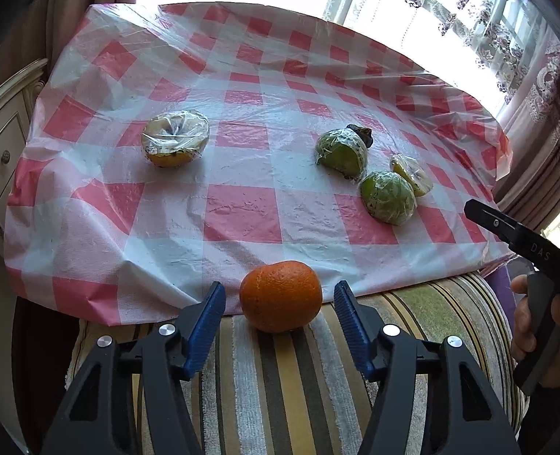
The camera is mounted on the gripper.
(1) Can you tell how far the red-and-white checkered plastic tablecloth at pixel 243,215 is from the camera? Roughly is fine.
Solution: 17 cm
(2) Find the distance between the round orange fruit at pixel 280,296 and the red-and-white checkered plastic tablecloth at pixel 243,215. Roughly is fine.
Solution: 9 cm
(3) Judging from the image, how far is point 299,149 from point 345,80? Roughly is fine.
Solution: 42 cm
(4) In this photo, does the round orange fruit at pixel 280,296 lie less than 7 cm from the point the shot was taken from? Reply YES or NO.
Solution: NO
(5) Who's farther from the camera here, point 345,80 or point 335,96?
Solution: Point 345,80
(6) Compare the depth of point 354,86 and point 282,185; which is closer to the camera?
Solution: Point 282,185
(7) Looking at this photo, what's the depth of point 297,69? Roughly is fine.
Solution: 44 cm
